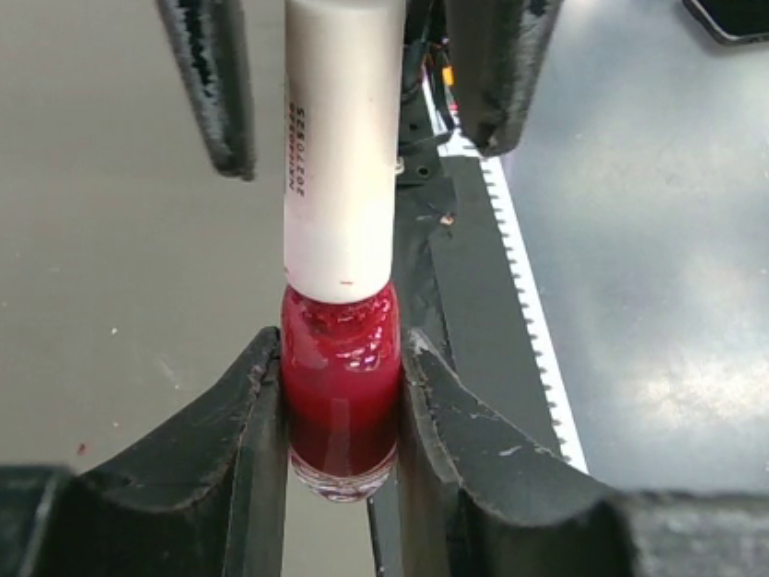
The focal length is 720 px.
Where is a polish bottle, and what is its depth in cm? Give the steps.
Position in the image: (338, 325)
Edge pixels: (285, 235), (392, 236)
Apparent span = √((392 - 285)² + (236 - 235)²) = 107 px
Physical span ≈ 1.5 cm
Depth = focal length × physical span / apparent span = 720 × 1.5 / 107 = 10.1 cm
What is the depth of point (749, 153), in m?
0.571
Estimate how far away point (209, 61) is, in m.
0.075
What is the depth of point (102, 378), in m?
0.394
